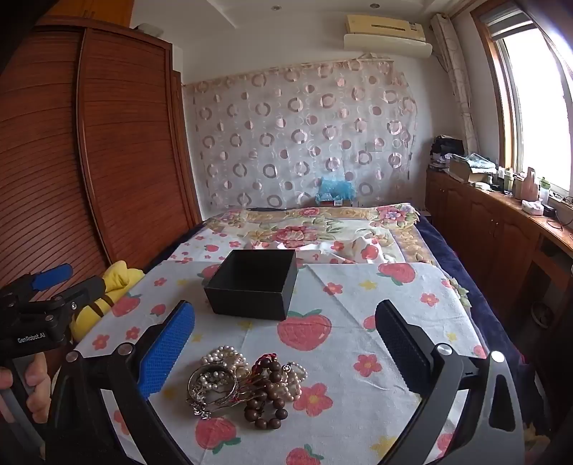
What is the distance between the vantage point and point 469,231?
1.20 meters

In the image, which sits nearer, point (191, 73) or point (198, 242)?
point (198, 242)

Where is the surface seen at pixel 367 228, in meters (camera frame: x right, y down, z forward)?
(0.476, -0.071, 1.216)

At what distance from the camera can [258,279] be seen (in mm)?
423

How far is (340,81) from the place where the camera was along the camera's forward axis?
5.326ft

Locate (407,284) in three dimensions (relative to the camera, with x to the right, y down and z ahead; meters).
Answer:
(0.224, 0.080, 0.355)

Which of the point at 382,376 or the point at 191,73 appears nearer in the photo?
the point at 382,376

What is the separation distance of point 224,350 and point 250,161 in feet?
6.87

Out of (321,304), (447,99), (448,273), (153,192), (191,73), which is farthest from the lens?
(191,73)

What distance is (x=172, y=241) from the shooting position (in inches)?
48.62

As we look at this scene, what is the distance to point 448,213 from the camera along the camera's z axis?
150.6cm

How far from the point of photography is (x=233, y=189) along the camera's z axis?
2.27 meters

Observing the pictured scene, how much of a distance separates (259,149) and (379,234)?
4.849 feet

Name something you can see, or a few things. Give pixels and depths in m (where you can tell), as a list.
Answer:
- brown wooden bead bracelet (267,401)
- yellow plush toy (107,286)
- cluttered wooden counter (501,215)
- floral blanket (315,229): 1.290 m
- silver bangle (211,385)

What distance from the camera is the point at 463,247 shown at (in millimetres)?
1269

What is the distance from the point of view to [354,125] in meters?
1.81

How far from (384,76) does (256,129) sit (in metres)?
1.39

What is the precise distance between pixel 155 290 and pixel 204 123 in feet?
7.05
